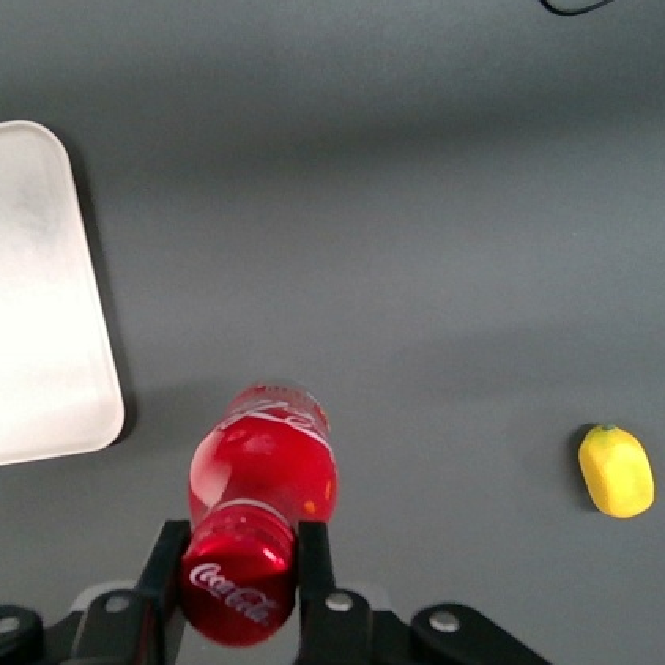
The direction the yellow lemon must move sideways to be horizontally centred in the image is left.
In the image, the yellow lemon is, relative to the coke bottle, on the right.
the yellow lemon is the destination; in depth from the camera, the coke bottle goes farther
